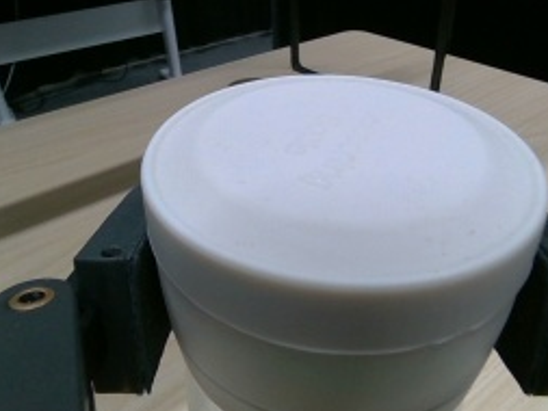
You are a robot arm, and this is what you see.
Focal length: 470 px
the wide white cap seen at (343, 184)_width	54 millimeters
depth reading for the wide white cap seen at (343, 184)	68 millimeters
